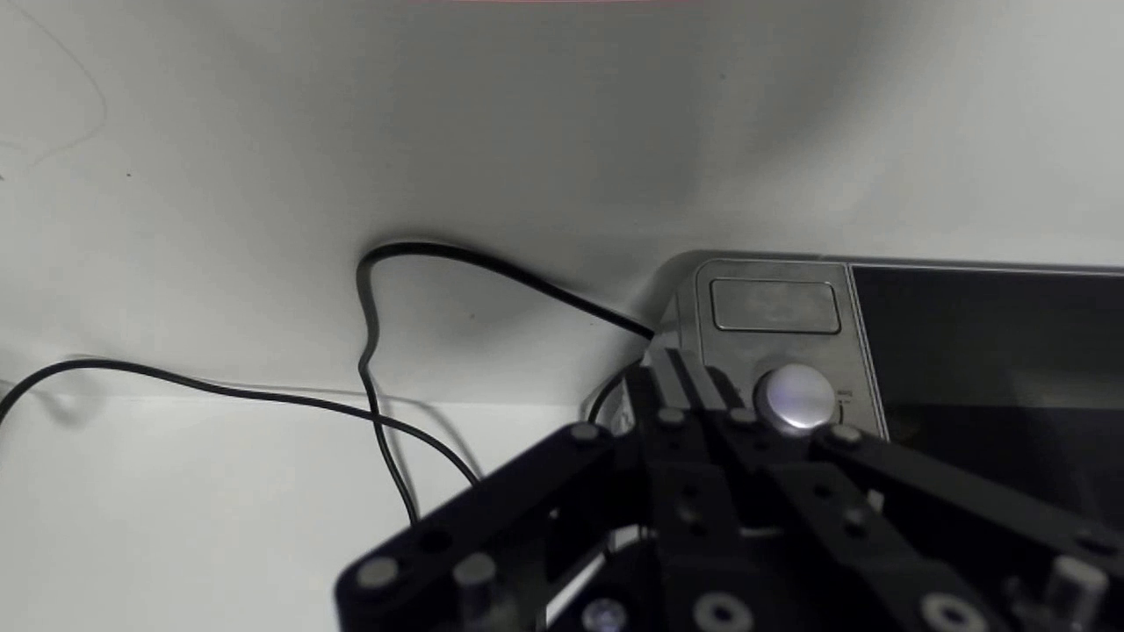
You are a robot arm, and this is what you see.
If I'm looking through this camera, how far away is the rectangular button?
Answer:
Approx. 28 cm
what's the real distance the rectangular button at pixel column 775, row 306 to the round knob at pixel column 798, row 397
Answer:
Approx. 5 cm
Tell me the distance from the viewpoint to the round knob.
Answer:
Approx. 25 cm
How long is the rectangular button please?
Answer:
Approx. 6 cm
